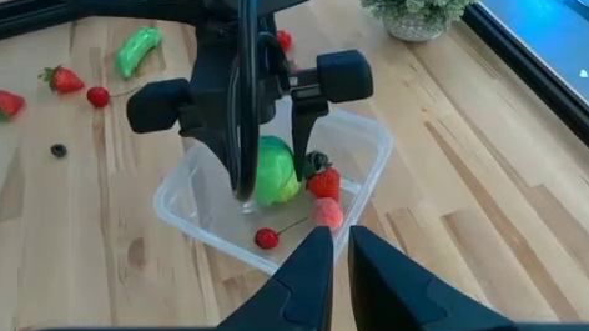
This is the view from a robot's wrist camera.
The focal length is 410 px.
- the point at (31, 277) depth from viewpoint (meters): 0.395
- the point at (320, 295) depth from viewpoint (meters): 0.067
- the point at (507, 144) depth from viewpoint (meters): 0.434
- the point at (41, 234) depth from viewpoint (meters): 0.423
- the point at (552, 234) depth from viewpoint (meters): 0.368
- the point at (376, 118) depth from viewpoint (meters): 0.474
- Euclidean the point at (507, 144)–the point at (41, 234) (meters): 0.505
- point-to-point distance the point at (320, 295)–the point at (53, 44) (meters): 0.707
